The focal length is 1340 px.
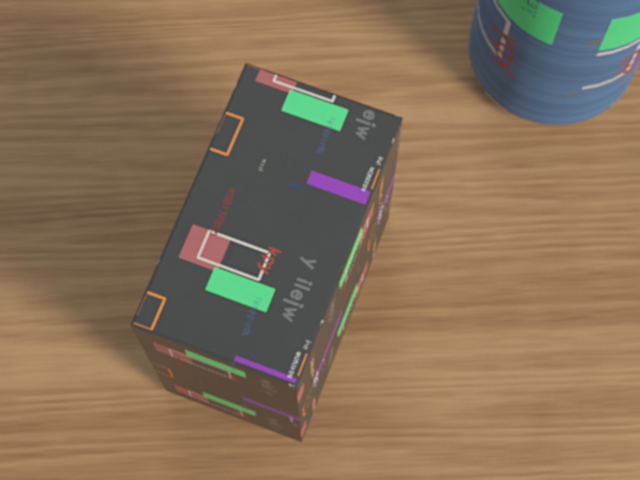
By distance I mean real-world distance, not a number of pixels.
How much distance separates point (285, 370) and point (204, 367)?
0.093 ft

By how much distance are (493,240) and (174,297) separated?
0.124 meters

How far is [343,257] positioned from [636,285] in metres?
0.120

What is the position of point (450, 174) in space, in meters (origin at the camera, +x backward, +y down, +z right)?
(-0.416, -0.020, 0.040)

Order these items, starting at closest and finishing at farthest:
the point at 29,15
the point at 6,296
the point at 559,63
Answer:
the point at 559,63 < the point at 6,296 < the point at 29,15

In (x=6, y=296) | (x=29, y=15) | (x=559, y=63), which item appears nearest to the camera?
(x=559, y=63)

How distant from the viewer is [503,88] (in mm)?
406

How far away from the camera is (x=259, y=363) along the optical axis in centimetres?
31.7

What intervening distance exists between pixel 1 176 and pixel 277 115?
0.119 meters

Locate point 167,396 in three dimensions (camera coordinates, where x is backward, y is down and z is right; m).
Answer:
(-0.394, 0.046, -0.045)

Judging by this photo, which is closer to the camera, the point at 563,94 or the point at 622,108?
the point at 563,94

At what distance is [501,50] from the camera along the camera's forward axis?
1.276ft

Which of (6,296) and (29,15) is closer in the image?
(6,296)

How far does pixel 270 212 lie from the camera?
329mm

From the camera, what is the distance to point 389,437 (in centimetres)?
39.0

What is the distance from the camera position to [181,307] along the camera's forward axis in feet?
1.054

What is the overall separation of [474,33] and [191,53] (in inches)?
3.56

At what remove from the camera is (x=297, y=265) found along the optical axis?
0.325 m

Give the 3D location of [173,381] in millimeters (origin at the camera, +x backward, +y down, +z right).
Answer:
(-373, 39, -41)

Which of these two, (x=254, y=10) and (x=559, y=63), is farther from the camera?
(x=254, y=10)

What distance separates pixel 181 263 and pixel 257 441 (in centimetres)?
8.5

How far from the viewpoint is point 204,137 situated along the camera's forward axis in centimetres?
42.0

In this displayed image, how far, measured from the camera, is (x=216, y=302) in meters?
0.322
